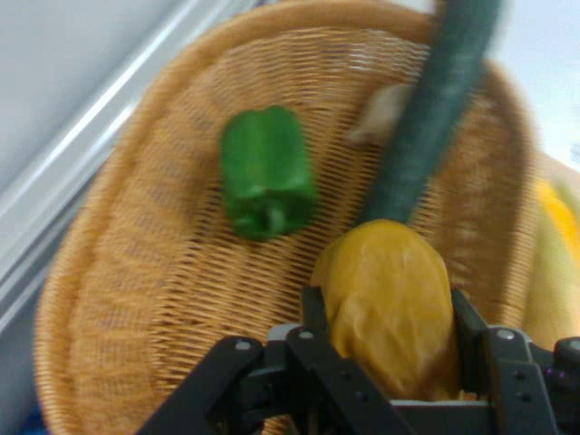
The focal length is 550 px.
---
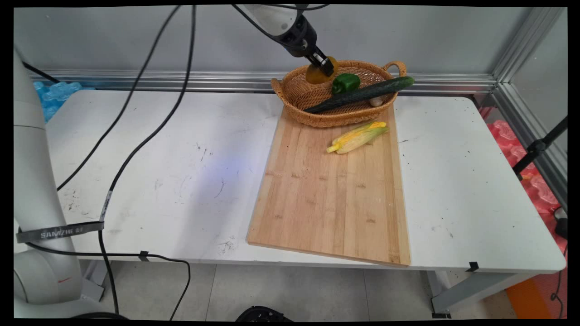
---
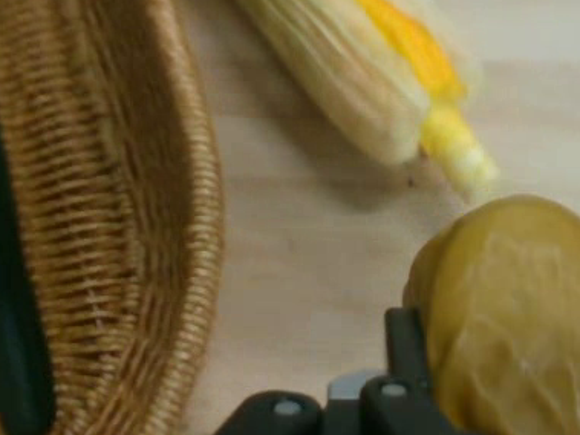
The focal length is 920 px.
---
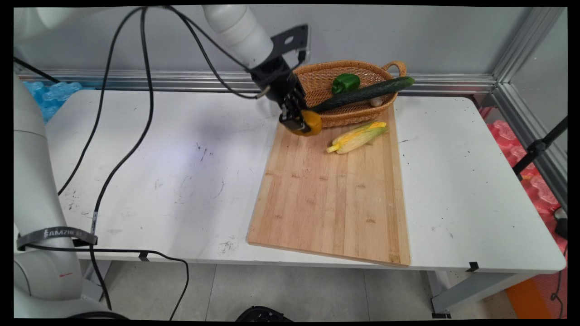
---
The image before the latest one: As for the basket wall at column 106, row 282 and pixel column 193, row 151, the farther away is the basket wall at column 106, row 282.
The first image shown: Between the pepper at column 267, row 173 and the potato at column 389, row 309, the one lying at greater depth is the pepper.
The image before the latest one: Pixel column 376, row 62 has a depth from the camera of 0.303 m.
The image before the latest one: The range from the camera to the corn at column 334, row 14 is 0.310 m.
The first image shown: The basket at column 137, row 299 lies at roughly 0.377 m from the camera.
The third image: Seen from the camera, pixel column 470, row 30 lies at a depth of 0.343 m.
